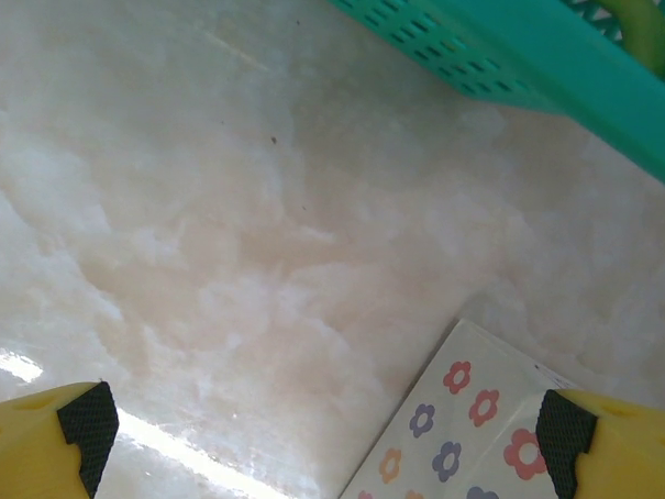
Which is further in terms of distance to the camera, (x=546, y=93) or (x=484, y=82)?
(x=484, y=82)

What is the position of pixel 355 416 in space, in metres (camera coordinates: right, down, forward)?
(0.010, 0.074, 0.192)

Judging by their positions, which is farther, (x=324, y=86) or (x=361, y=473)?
(x=361, y=473)

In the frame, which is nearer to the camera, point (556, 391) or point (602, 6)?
point (556, 391)

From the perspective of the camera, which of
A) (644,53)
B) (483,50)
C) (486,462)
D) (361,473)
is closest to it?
(483,50)

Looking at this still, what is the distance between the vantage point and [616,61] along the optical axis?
7.4cm

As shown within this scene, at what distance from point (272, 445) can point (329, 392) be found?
0.110 feet

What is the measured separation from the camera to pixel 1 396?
0.16 metres

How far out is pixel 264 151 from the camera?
167 mm

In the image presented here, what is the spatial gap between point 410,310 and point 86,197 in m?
0.14

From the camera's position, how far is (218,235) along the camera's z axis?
6.63 inches

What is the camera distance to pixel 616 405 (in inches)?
3.27

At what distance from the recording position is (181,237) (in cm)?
16.6

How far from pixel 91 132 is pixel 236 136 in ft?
0.17

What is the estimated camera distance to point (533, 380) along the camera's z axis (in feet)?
0.47

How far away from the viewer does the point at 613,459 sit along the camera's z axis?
0.238ft

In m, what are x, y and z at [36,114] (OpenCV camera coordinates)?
(-0.105, -0.048, 0.149)

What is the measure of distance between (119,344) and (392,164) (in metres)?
0.13

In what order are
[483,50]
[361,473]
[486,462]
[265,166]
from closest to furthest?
[483,50]
[486,462]
[265,166]
[361,473]

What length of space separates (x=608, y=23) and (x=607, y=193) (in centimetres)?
9.7

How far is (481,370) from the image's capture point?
6.51 inches

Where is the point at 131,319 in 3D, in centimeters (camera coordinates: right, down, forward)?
(-7.8, 2.7, 16.6)

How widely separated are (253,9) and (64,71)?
0.234 feet
